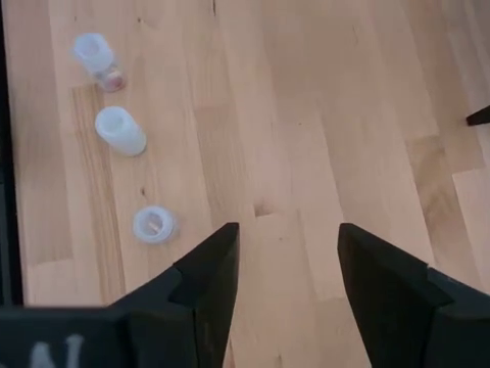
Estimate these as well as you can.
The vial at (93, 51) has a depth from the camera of 0.307 m.
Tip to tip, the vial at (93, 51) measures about 0.065 m.
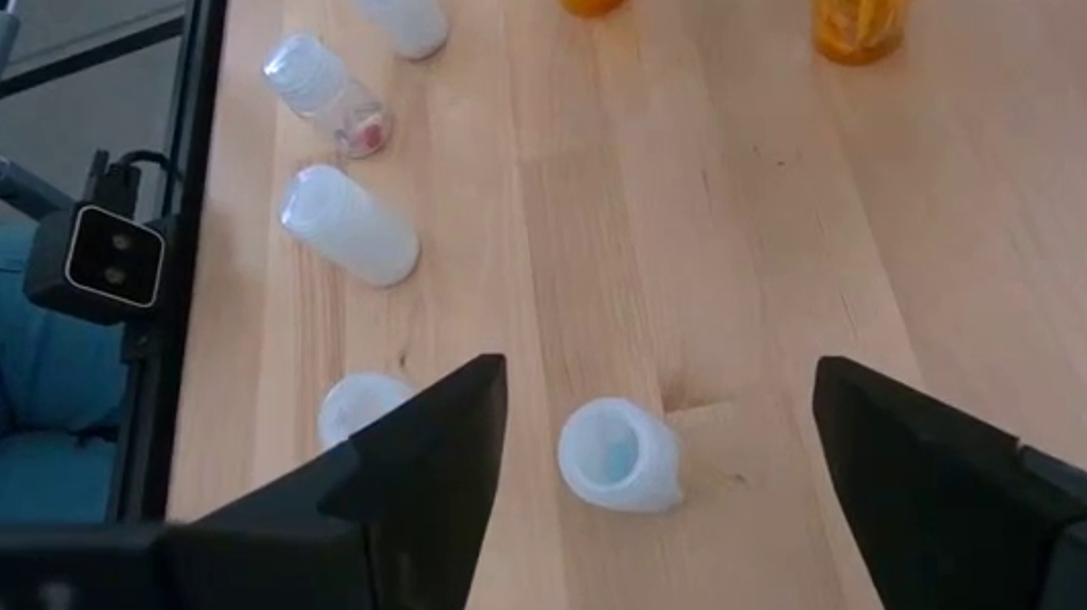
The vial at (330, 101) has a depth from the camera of 0.313 m.
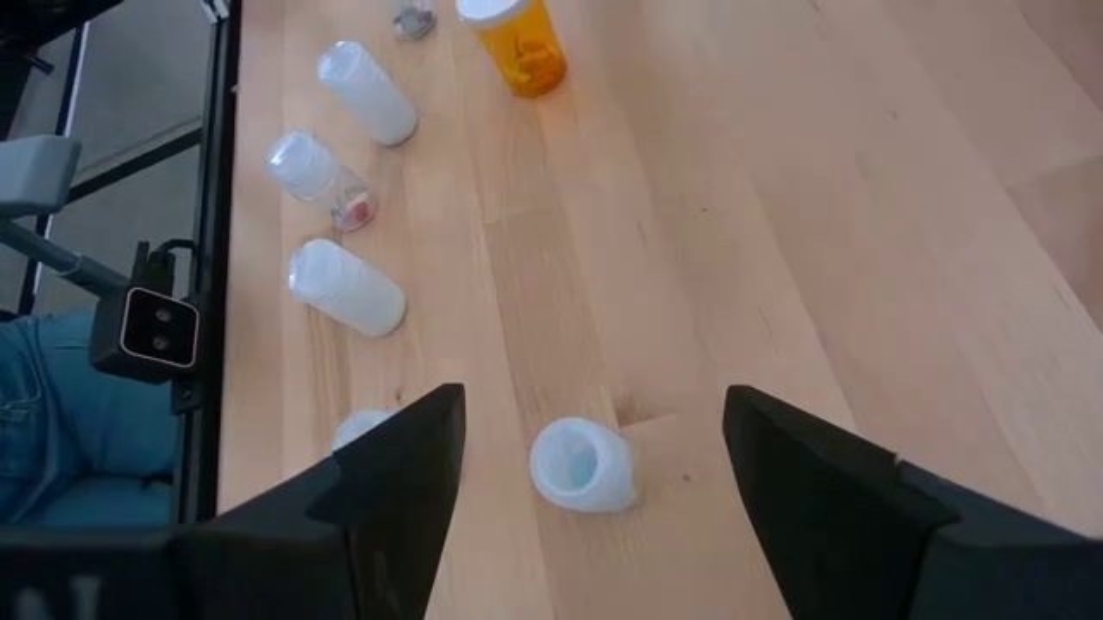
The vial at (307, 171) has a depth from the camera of 0.304 m.
